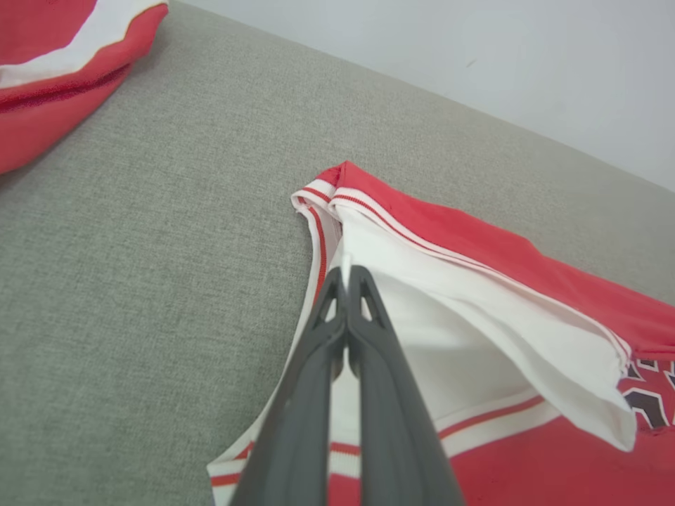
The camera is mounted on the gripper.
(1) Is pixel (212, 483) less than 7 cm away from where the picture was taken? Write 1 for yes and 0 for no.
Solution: 0
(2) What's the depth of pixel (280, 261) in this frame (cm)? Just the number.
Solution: 18
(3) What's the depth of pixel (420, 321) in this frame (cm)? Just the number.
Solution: 17
